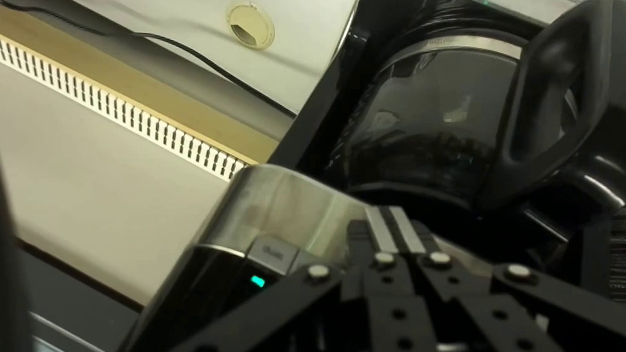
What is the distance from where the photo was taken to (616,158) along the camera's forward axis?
0.574ft

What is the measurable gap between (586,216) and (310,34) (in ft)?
1.641

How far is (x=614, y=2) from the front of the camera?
223mm

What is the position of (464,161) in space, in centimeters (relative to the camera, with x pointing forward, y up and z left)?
(25.5, 0.8, -8.3)

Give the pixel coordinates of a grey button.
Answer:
[273, 252]

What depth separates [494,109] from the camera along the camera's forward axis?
0.272 metres

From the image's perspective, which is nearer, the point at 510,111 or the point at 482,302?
the point at 482,302

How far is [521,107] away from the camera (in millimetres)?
238

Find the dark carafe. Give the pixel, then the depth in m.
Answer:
(431, 114), 0.280 m

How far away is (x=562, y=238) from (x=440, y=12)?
0.640ft

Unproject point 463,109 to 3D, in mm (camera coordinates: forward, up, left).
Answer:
(276, 39, -89)

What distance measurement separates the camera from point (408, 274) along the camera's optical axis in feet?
0.405

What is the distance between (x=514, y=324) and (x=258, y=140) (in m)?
0.627

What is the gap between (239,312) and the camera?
0.104 m

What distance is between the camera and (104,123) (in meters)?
0.709

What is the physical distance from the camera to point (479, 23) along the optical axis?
12.52 inches

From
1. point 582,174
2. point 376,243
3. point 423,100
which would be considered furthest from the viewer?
point 423,100

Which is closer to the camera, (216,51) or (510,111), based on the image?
(510,111)

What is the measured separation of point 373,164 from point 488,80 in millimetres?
89
